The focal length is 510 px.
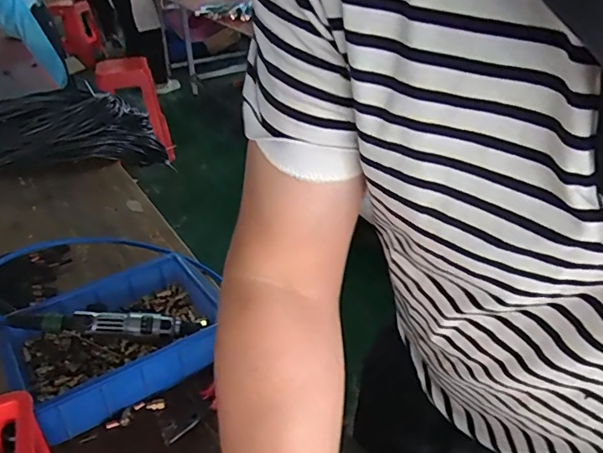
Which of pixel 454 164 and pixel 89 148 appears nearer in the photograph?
pixel 454 164

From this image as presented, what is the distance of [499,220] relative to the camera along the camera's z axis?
256 millimetres

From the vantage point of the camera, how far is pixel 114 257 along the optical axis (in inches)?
38.17

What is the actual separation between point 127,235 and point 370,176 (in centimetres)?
85.6

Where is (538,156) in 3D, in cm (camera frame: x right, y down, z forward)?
(10.3, -3.0, 23.2)

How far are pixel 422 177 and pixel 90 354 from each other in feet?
2.004

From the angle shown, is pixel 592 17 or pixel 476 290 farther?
pixel 476 290

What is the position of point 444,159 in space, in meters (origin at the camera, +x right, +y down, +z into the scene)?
(0.069, -0.032, 0.254)

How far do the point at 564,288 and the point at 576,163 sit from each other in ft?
0.249

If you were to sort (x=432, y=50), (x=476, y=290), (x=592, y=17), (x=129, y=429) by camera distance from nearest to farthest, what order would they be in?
(x=592, y=17) → (x=432, y=50) → (x=476, y=290) → (x=129, y=429)

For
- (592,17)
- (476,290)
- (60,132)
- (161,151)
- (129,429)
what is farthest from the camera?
(161,151)

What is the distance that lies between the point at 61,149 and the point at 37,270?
0.464m

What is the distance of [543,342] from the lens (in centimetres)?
29.8

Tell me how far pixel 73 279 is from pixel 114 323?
252 millimetres

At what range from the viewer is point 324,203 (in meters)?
0.320

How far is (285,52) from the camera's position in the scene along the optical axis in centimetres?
27.8

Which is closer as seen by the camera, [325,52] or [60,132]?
[325,52]

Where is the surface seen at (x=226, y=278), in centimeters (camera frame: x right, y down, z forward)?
(-5.4, 3.7, 35.7)

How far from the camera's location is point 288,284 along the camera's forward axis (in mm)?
340

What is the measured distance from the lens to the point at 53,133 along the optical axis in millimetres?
1258

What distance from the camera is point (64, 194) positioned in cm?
112.8

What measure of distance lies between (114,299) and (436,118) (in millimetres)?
658

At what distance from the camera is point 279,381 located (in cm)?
32.3
